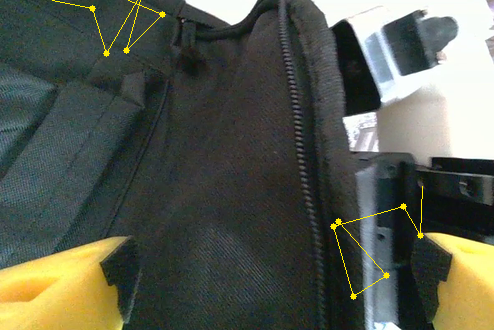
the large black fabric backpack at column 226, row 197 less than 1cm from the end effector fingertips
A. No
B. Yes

A

